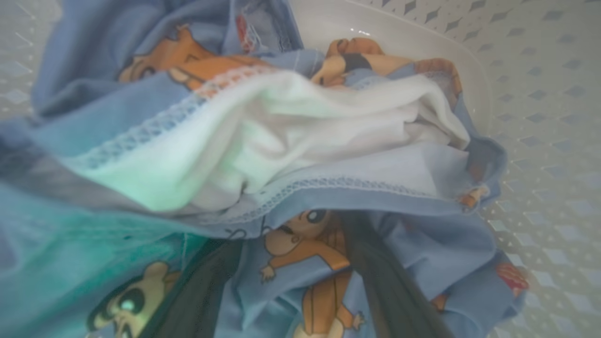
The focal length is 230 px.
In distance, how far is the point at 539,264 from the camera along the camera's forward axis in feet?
0.499

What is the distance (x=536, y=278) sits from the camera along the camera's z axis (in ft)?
0.513

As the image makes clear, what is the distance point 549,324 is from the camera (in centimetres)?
16.7

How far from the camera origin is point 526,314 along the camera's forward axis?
0.543 ft
